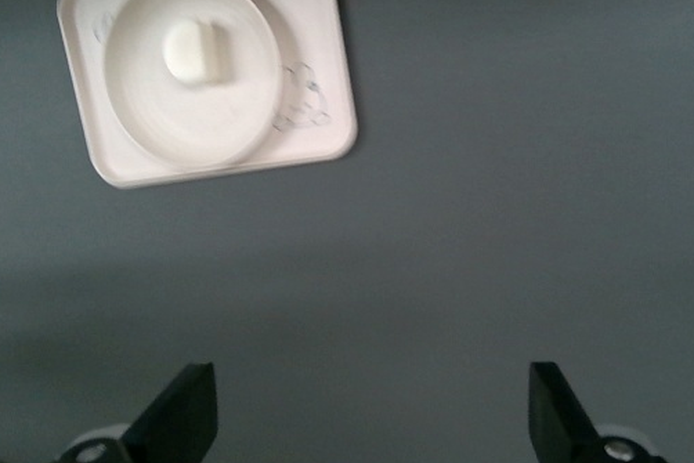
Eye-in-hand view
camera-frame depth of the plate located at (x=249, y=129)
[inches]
22.0 inches
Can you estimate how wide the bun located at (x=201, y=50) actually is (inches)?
2.1 inches
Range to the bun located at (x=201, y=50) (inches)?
20.2 inches
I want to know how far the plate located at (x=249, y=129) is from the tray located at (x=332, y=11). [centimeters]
14.8 centimeters
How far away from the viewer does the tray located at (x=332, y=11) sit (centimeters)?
51.8 centimeters
